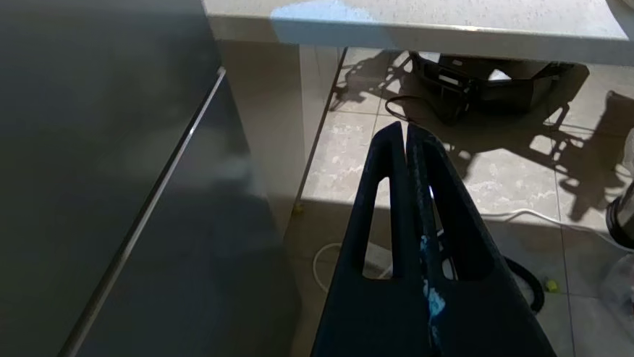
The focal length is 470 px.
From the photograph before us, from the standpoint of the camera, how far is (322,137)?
1.561 m

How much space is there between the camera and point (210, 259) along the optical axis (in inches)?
24.38

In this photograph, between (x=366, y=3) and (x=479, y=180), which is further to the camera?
(x=479, y=180)

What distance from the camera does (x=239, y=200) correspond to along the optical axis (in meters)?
0.702

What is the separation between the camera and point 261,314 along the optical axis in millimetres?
871

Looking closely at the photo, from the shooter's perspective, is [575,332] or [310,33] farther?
[575,332]

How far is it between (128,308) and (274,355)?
0.596m

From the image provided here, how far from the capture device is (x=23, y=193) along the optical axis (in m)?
0.317

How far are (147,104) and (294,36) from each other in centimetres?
23.3

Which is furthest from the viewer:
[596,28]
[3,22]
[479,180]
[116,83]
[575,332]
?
[479,180]

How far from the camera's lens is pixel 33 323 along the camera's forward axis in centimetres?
33.7

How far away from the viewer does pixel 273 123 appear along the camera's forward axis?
41.63 inches

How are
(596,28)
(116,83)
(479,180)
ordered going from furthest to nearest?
(479,180) > (596,28) > (116,83)

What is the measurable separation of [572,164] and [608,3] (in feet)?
3.055

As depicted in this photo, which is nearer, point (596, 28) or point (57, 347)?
point (57, 347)

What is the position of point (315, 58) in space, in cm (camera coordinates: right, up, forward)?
(-0.2, 35.0, 135.8)

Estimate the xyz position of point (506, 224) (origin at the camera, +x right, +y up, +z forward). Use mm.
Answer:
(531, -128, 1271)

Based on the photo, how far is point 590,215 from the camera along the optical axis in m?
1.244

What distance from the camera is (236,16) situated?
603 millimetres

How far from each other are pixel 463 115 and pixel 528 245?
50.7 centimetres

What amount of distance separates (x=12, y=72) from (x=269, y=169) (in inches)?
30.76

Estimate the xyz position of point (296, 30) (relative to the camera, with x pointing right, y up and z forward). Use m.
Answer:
(-0.025, 0.190, 0.597)

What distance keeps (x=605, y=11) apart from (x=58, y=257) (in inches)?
24.60
